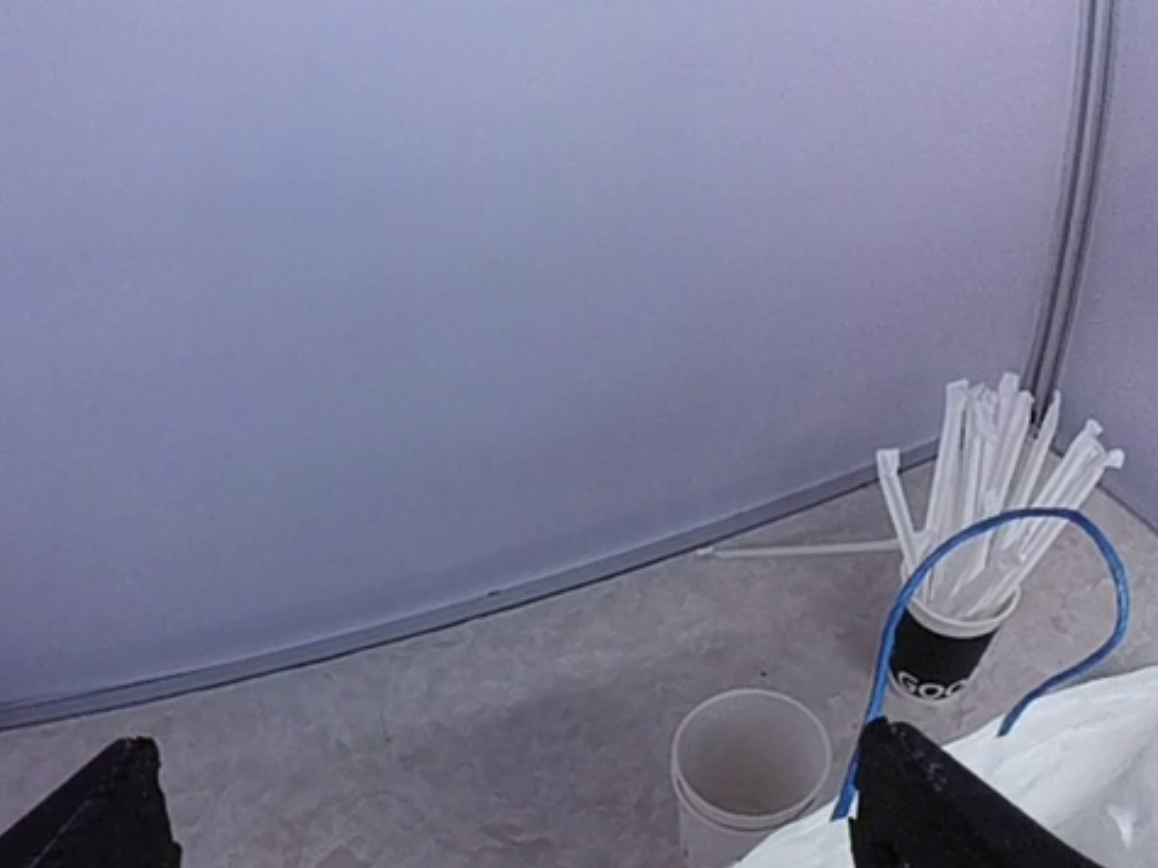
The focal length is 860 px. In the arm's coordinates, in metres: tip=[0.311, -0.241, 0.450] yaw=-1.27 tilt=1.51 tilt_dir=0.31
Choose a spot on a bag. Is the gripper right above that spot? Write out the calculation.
Bag: at (1108, 800)
Spot straight below the gripper: below the image
Gap right in the image ~ 0.269 m
Gap up in the image ~ 0.101 m
Image right, in the arm's axes = (cos(yaw), sin(yaw)) = (cos(-1.27), sin(-1.27)) = (0.296, -0.955)
Image up, in the arm's axes = (-sin(yaw), cos(yaw)) = (0.955, 0.296)
Move = gap right * image right + gap up * image up = 0.269 * (0.296, -0.955) + 0.101 * (0.955, 0.296) = (0.176, -0.227) m
New position = tip + move = (0.311, -0.241) + (0.176, -0.227) = (0.487, -0.468) m
Length of the move = sqrt(0.176**2 + (-0.227)**2) = 0.287 m
Lined up (within 0.02 m)? 0.287 >= 0.02, so no
